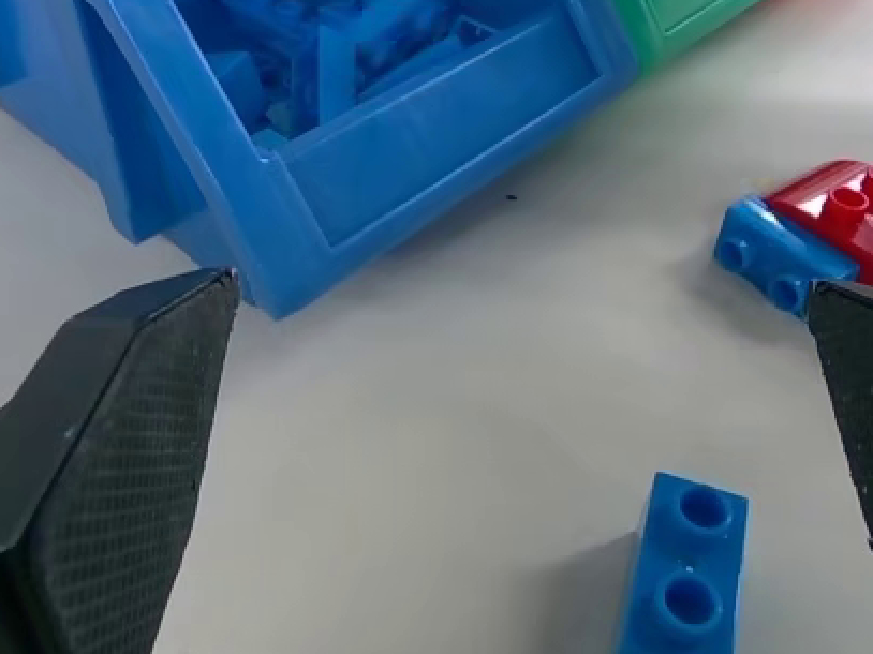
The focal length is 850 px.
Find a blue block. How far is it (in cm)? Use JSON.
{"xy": [676, 627], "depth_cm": 12.0}
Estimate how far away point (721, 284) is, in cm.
20.5
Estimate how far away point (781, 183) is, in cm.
23.6
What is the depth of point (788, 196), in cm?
21.0
